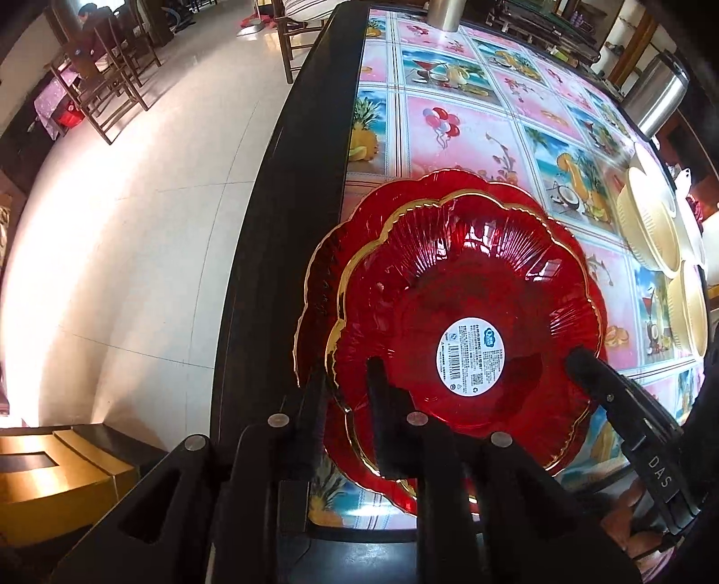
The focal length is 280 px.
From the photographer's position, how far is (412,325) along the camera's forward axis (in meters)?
0.15

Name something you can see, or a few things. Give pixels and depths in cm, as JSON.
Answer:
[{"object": "tabletop", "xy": [450, 130], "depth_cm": 22.7}]

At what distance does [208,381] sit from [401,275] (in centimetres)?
100.6

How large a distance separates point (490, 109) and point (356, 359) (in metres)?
0.32

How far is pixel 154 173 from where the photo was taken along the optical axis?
3.866 ft

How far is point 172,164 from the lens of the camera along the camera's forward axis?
1.19 m

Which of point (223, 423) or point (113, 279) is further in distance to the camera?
point (113, 279)

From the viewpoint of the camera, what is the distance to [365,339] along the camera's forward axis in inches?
5.21

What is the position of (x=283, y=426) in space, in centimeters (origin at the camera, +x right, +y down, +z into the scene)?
(-1.8, 3.9, 7.3)

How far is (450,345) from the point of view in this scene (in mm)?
154

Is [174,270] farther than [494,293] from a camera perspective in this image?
Yes

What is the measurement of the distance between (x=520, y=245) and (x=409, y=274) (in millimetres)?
80

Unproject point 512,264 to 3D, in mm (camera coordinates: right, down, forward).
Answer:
(110, -20, 158)

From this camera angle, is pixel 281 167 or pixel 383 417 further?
pixel 281 167

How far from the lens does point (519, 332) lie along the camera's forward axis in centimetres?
15.4

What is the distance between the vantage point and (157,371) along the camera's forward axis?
921 mm

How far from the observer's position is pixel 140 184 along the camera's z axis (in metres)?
1.16

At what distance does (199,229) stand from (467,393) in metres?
1.22
